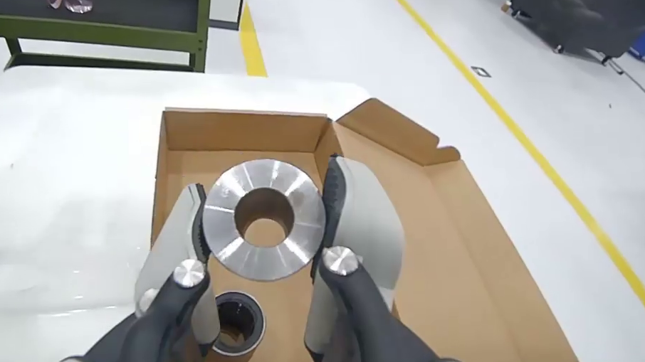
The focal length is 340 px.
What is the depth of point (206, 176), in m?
0.438
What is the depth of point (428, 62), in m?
2.101
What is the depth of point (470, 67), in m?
2.186
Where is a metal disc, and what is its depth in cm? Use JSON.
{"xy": [264, 188], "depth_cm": 11.5}
